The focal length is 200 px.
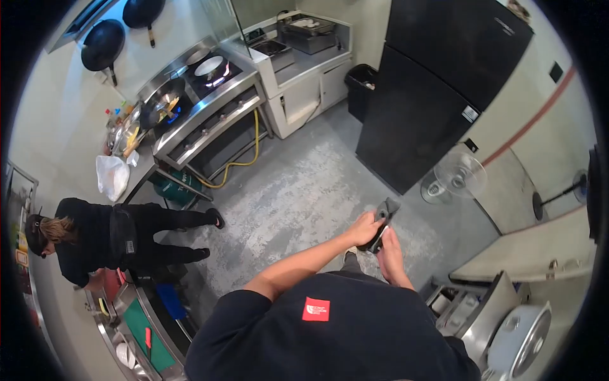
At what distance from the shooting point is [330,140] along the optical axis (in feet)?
5.499

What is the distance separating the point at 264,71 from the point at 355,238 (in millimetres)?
1049

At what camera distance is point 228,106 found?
40.48 inches

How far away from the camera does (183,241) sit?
1.446 meters

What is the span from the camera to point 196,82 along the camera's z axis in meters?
0.987

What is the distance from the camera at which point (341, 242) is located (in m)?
0.413

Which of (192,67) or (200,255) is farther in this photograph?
(200,255)

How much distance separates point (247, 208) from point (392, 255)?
1.328m

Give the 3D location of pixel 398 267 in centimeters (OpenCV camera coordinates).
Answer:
(20.6, 15.9, 37.0)

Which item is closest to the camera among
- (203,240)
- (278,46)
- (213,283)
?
(278,46)

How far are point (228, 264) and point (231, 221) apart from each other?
1.191 feet

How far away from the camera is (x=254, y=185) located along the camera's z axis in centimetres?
161.6

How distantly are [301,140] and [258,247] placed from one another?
98.2cm

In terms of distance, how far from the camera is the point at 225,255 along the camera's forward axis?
144.0 centimetres

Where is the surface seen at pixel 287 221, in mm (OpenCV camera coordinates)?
(-130, 210, 1479)

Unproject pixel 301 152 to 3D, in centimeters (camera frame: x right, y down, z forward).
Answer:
(-2.9, -36.2, 167.1)

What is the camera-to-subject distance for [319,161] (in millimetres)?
1612

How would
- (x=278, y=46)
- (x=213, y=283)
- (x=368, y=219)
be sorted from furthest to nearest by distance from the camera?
1. (x=213, y=283)
2. (x=278, y=46)
3. (x=368, y=219)

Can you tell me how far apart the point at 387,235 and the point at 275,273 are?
256 millimetres

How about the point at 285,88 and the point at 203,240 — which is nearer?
the point at 285,88

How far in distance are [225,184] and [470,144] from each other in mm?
2078

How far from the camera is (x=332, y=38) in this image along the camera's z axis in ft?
4.054

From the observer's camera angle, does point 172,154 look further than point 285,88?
No
